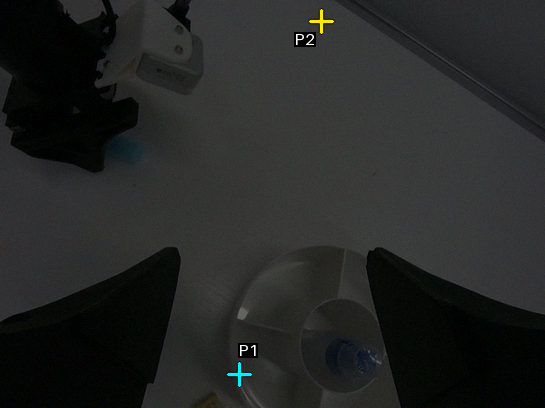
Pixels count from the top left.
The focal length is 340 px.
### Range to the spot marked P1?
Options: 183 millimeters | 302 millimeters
302 millimeters

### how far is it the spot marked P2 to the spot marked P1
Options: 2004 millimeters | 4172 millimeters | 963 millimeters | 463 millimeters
463 millimeters

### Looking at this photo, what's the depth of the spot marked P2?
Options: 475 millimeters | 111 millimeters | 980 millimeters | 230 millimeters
475 millimeters

